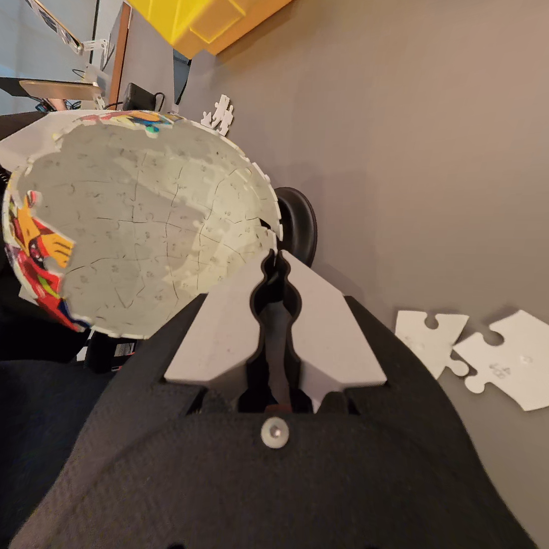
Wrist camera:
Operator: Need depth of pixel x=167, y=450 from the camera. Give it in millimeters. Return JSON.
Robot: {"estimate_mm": 47}
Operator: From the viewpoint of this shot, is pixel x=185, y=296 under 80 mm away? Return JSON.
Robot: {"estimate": false}
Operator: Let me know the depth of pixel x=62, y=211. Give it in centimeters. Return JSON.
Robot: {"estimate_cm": 12.1}
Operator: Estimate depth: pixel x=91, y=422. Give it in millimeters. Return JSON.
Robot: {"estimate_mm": 55}
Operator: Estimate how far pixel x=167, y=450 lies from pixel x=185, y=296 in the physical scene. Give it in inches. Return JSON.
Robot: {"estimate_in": 5.3}
